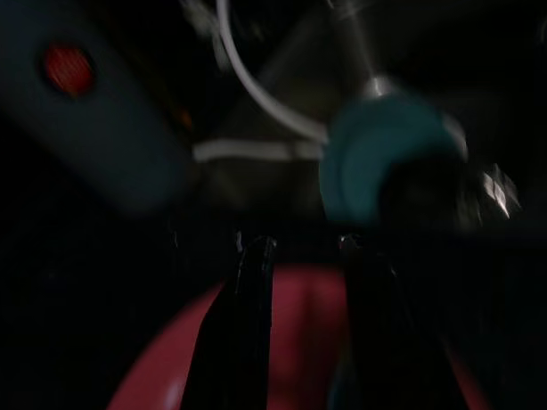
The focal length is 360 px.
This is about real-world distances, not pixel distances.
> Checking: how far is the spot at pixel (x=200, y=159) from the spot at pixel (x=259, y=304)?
39.5 cm
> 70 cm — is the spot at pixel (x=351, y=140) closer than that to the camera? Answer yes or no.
yes
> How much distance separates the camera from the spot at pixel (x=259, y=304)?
7.7 cm
